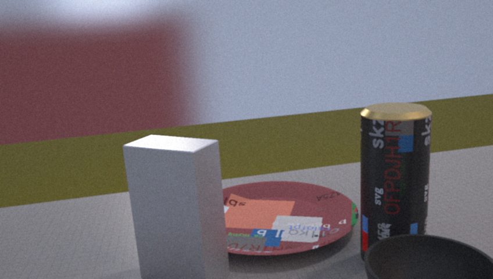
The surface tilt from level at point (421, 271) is 59 deg.
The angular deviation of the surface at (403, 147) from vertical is 0 deg.
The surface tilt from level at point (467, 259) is 76 deg.
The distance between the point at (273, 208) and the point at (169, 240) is 171 millimetres.
